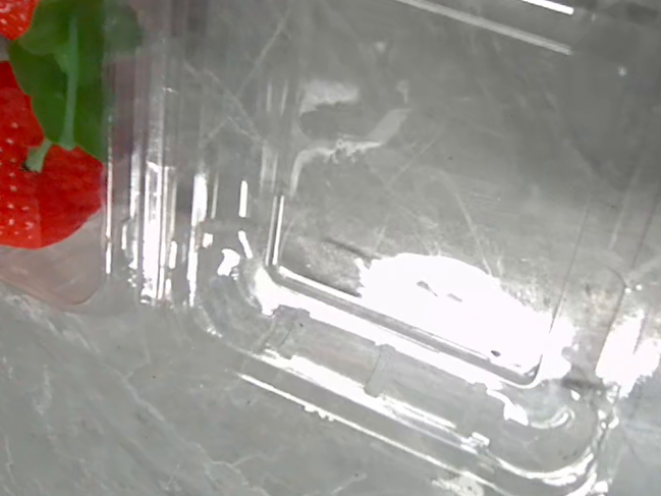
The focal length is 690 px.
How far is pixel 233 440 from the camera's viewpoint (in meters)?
0.21

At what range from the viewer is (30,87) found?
151mm

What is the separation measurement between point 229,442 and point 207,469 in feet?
0.05

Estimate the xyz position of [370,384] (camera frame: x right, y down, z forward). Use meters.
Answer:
(0.011, 0.033, 0.179)

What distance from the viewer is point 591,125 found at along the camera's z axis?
13.0cm

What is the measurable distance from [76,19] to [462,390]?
11.1 cm

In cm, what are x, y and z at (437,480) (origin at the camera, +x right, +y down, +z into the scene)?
(2.9, 5.7, 17.8)

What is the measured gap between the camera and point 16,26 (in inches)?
5.97

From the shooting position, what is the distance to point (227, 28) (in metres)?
0.16

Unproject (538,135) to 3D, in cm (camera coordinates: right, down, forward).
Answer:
(4.3, -2.2, 13.6)

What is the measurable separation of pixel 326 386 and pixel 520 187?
0.249ft

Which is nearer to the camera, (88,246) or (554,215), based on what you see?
(554,215)

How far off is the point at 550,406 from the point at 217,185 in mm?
96

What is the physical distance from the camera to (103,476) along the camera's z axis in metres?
0.24

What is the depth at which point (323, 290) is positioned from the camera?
17.6 centimetres

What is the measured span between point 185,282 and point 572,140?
0.367 ft

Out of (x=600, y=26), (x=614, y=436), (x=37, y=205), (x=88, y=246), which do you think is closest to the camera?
(x=600, y=26)

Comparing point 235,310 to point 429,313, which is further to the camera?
point 235,310

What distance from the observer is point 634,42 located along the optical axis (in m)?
0.12

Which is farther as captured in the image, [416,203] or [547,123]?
[416,203]

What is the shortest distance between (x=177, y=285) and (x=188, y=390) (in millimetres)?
31

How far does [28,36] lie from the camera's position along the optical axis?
0.481ft

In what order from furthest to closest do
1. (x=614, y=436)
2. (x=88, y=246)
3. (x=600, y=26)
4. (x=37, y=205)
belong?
(x=88, y=246), (x=37, y=205), (x=614, y=436), (x=600, y=26)
